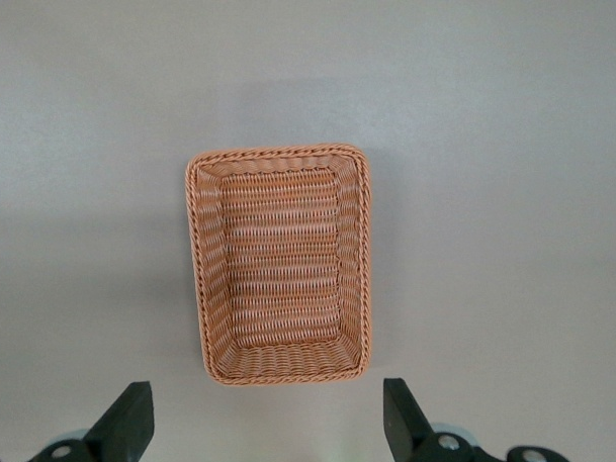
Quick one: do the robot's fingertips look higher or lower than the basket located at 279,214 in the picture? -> lower
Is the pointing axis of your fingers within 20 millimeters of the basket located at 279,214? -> no
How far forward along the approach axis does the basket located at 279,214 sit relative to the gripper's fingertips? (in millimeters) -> 427 millimeters
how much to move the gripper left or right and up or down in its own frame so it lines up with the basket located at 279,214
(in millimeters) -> left: 8 millimeters and up: 54 millimeters
